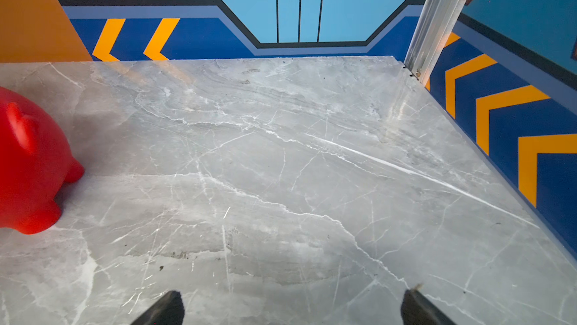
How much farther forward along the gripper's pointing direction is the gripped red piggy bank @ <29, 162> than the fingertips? Approx. 8.2cm
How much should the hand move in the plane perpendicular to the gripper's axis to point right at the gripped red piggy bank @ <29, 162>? Left: 18.9cm and up: 2.4cm
